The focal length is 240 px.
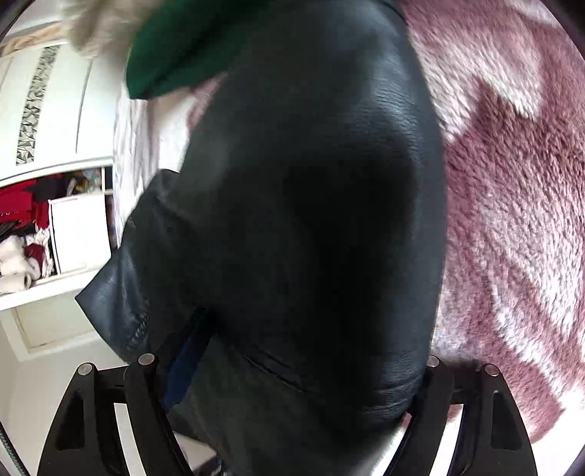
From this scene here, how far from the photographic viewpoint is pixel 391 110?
5.3 cm

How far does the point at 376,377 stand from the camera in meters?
0.063

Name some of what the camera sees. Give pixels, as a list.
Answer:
- blanket [518, 218]
- white wardrobe [41, 123]

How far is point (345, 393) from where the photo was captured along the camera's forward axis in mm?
69

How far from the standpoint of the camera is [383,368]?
0.203ft
